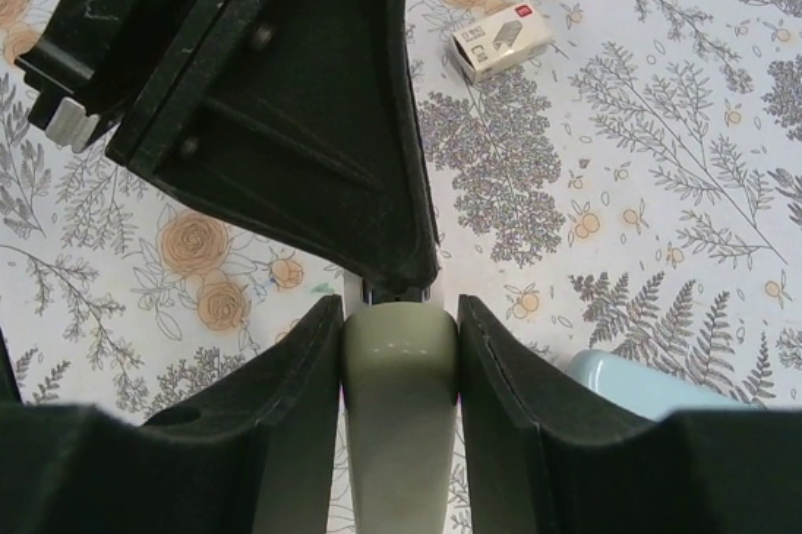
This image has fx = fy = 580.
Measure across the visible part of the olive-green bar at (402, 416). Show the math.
Real size ~ 1.4 cm
Opposite edges: (346, 416), (455, 416)
Size in the image = 455 - 346 = 109 px
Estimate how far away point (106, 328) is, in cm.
31.4
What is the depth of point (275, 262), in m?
0.324
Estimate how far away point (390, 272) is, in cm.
15.3
